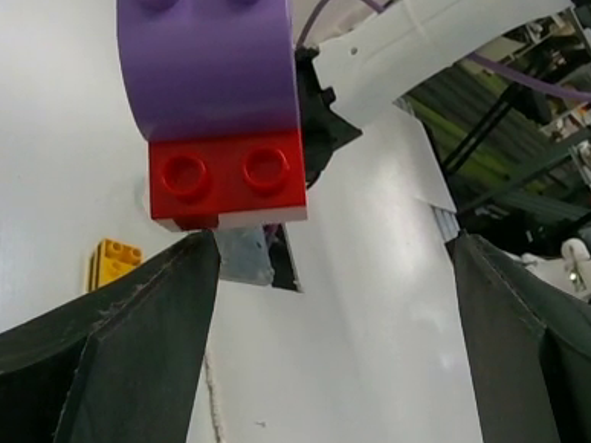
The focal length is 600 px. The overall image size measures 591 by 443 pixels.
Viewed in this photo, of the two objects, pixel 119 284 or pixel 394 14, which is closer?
pixel 119 284

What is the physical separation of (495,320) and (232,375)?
406 mm

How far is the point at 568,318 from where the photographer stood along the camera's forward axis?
0.087 meters

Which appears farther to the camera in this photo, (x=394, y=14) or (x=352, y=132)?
(x=352, y=132)

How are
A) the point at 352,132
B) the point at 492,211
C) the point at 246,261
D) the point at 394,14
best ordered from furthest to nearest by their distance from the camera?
the point at 492,211, the point at 246,261, the point at 352,132, the point at 394,14

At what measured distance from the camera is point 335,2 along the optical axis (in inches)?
31.98

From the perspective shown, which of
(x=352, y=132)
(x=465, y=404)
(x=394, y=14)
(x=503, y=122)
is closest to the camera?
(x=394, y=14)

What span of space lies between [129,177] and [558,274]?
869mm

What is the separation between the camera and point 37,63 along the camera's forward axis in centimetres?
49.7

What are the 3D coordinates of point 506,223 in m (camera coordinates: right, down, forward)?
(1.093, 0.013, 3.017)

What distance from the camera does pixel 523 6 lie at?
15.79 inches

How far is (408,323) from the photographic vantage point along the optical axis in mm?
729

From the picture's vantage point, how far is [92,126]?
0.510 meters

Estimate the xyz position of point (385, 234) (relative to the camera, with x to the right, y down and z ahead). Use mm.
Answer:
(121, 17, 794)

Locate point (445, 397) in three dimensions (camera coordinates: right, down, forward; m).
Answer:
(0.177, 0.206, 0.705)

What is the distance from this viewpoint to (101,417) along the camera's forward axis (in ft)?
0.299

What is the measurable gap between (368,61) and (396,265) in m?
0.378

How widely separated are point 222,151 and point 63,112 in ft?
1.361

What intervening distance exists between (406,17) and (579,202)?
289.9 cm

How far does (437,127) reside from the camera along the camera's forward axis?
360.7 centimetres

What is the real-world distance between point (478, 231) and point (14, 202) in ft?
9.566

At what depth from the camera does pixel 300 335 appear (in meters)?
0.570

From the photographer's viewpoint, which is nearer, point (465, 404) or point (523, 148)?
point (465, 404)
